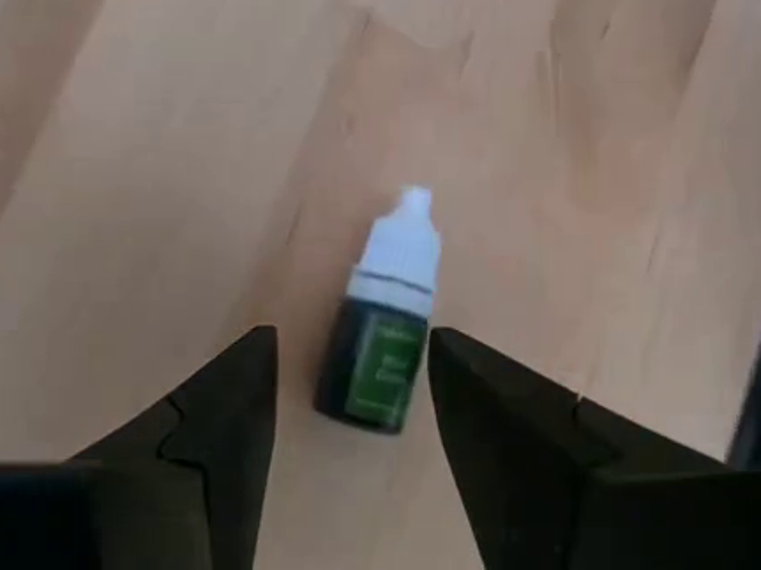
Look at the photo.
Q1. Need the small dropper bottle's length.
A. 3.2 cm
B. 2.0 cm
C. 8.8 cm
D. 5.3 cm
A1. D

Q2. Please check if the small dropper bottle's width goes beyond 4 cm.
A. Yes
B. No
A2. B

